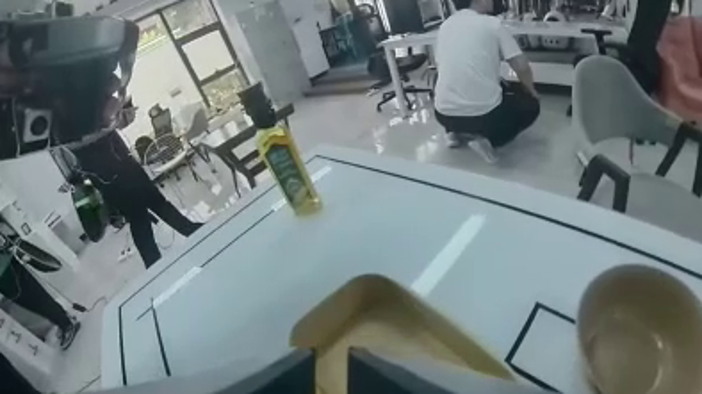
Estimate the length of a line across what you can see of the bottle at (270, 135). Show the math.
Real span ≈ 20.3 cm
Edges: (247, 90), (309, 213)
Apparent span = √((309 - 247)² + (213 - 90)²) = 138 px
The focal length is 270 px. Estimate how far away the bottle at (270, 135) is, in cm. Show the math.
Depth = focal length · real span / apparent span = 270 · 20.3 / 138 = 39.7 cm
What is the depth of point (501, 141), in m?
1.527
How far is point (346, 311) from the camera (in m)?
0.242
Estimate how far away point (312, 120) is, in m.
3.585
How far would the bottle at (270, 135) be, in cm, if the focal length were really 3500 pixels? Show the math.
Depth = focal length · real span / apparent span = 3500 · 20.3 / 138 = 514.9 cm
